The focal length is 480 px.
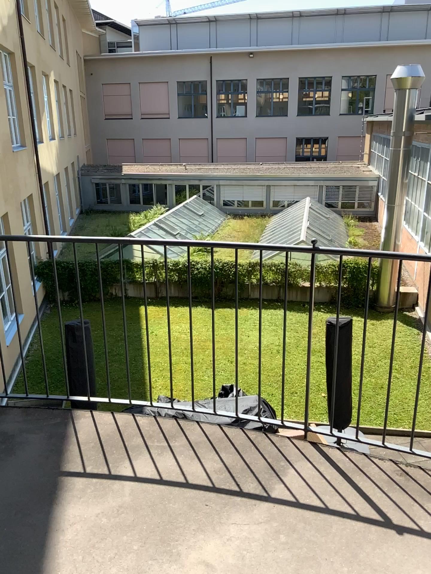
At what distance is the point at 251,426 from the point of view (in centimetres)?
254

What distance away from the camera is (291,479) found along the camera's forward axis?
2178 mm

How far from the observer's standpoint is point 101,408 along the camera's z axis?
2738 millimetres

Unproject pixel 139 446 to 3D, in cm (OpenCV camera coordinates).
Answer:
(-38, 84, 243)

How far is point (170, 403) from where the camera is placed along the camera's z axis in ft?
9.07

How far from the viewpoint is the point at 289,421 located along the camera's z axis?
2.56m

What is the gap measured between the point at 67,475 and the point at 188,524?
65 centimetres

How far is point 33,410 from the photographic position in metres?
2.75

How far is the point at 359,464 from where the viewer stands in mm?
2266

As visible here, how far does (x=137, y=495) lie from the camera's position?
6.95 ft

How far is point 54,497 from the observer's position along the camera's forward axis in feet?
6.91

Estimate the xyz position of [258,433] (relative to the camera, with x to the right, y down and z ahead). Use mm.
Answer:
(228, 796, 2502)

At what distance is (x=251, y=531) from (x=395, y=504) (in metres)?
0.63

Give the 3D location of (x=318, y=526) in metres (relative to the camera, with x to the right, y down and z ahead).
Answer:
(0.42, 1.00, 1.94)
